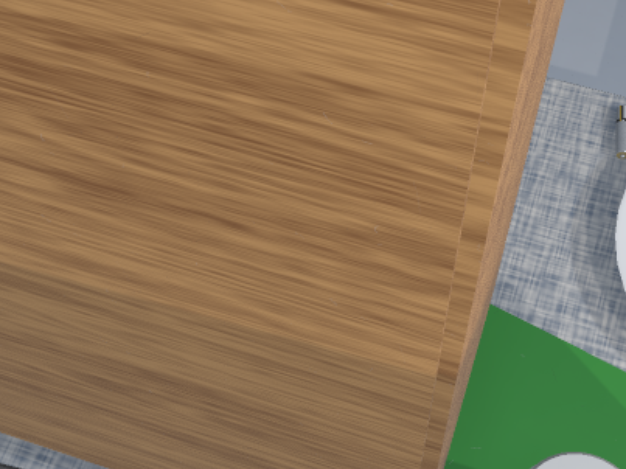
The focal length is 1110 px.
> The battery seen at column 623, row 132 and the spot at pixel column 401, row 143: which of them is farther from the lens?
battery seen at column 623, row 132
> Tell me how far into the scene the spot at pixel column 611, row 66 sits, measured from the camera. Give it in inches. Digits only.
78.0
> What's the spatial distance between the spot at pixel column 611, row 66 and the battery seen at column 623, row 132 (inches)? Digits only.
46.7
